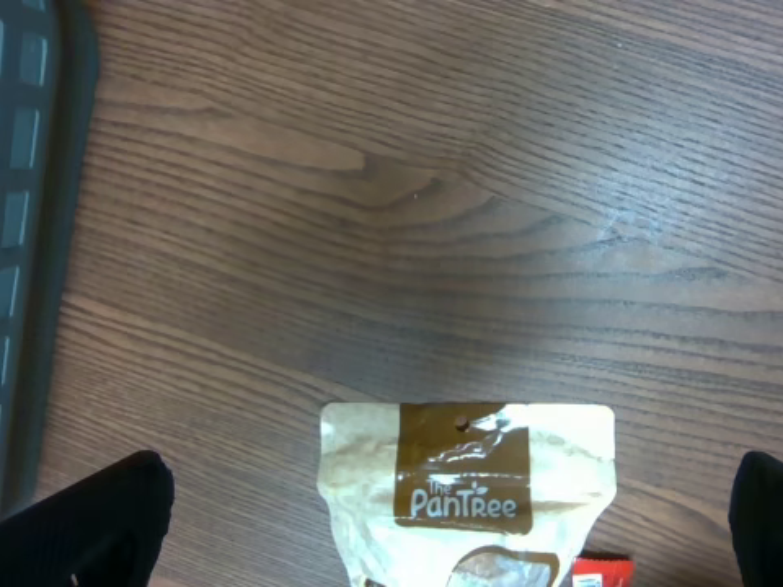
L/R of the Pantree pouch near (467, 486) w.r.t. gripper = right
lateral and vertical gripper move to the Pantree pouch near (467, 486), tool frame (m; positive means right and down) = 0.01, 0.14
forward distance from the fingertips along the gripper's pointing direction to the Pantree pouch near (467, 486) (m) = 0.13
